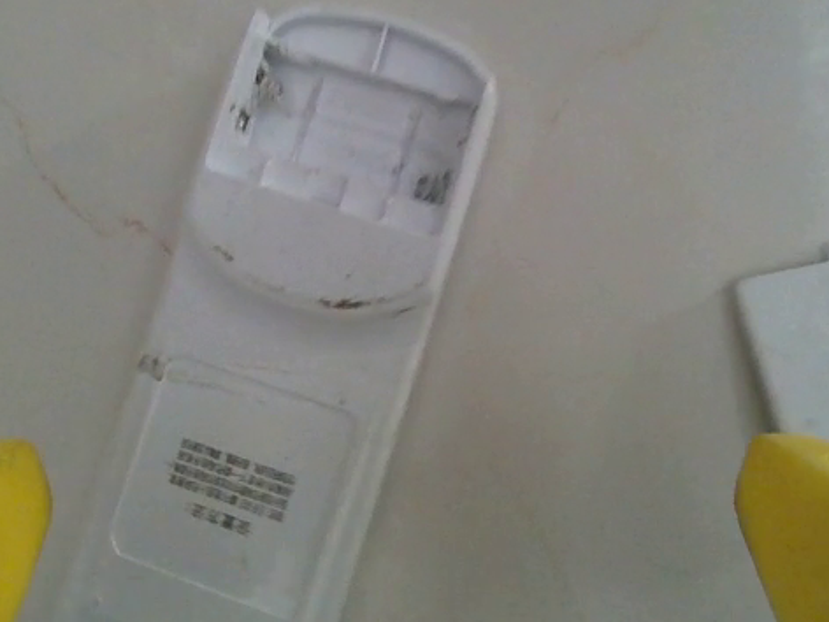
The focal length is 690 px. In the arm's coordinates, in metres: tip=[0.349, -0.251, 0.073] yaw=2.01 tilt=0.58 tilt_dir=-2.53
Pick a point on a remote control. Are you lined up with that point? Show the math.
Remote control: pixel (318, 341)
Going straight down, the gripper lands at: (420, 409)
Error right in the image ~ -0.018 m
Error up in the image ~ 0.015 m
Image right, in the arm's axes = (cos(yaw), sin(yaw)) = (cos(2.01), sin(2.01)) = (-0.425, 0.905)
Image up, in the arm's axes = (-sin(yaw), cos(yaw)) = (-0.905, -0.425)
Move = error right * image right + error up * image up = -0.018 * (-0.425, 0.905) + 0.015 * (-0.905, -0.425) = (-0.006, -0.023) m
Target = tip + move = (0.349, -0.251) + (-0.006, -0.023) = (0.343, -0.274) m
Length of the move = sqrt((-0.006)**2 + (-0.023)**2) = 0.024 m
Lined up (within 0.02 m)? 0.024 >= 0.02, so no
